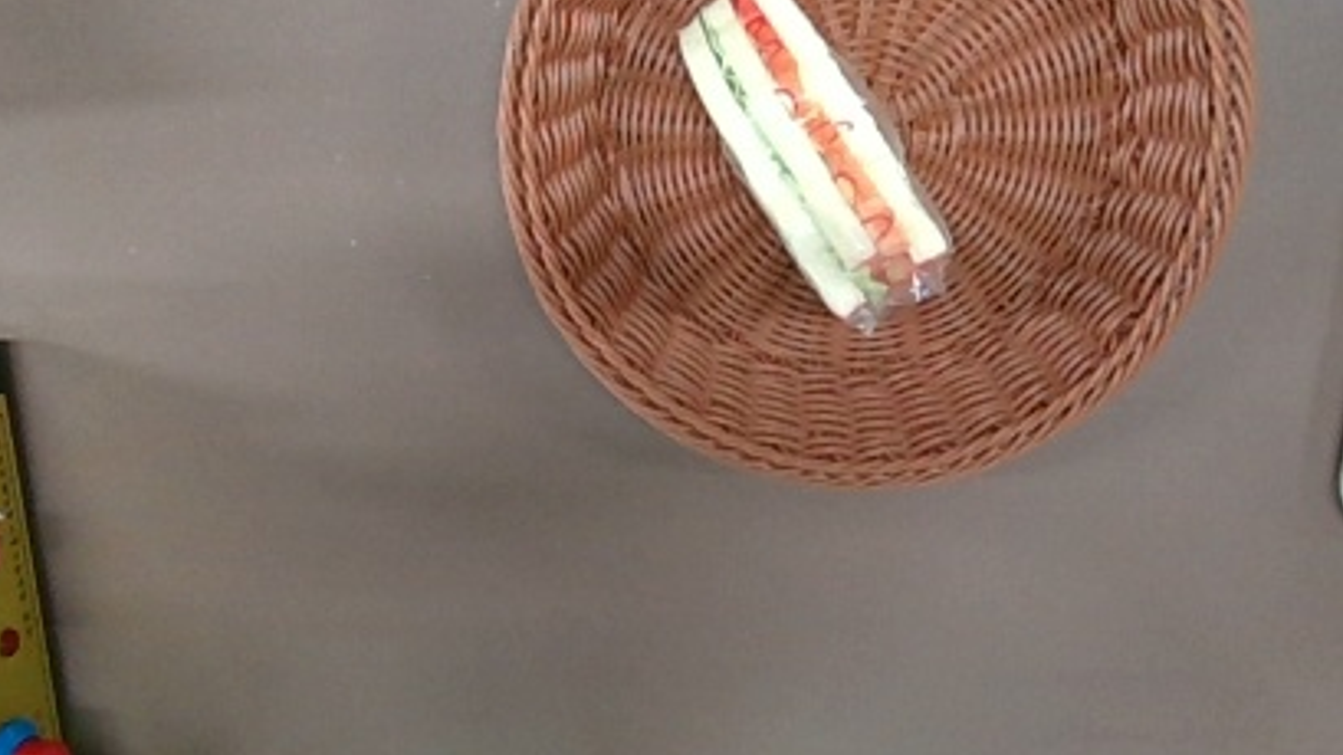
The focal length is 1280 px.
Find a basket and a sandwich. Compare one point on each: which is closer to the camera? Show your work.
Basket: pixel (605, 234), depth ~ 54.9 cm
Sandwich: pixel (815, 149), depth ~ 46.3 cm
Depths: 46.3 < 54.9
Closer to the camera: sandwich
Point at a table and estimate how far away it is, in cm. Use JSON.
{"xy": [277, 530], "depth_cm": 63.1}
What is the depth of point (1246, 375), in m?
0.579
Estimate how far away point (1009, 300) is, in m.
0.558
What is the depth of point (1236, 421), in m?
0.586
